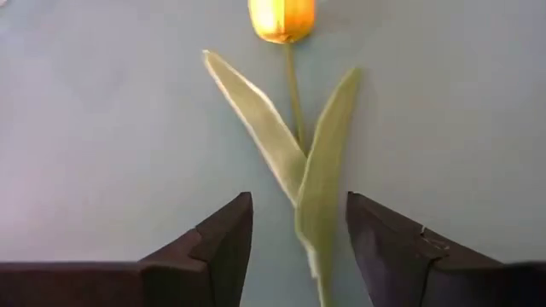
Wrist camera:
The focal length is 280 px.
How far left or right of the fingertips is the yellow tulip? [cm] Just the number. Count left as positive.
0.6
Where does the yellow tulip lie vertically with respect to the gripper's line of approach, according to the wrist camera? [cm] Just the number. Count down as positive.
-7.4
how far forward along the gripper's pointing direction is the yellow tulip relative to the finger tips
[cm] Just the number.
5.9
